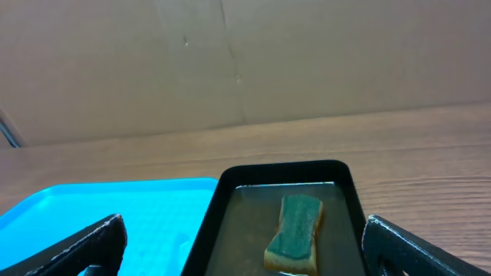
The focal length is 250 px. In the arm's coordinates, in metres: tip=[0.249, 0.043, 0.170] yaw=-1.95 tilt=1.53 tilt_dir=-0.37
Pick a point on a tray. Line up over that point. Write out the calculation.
Tray: at (238, 230)
Where the gripper would land: below the image
Gap right in the image ~ -0.041 m
Gap up in the image ~ 0.168 m
Image right, in the arm's axes = (cos(yaw), sin(yaw)) = (cos(-1.95), sin(-1.95)) = (-0.370, -0.929)
Image up, in the arm's axes = (-sin(yaw), cos(yaw)) = (0.929, -0.370)
Move = gap right * image right + gap up * image up = -0.041 * (-0.370, -0.929) + 0.168 * (0.929, -0.370) = (0.171, -0.024) m
Target = tip + move = (0.249, 0.043) + (0.171, -0.024) = (0.420, 0.019) m
Distance to move = sqrt(0.171**2 + (-0.024)**2) = 0.173 m
Lined up before the move (within 0.02 m)? 0.173 >= 0.02, so no
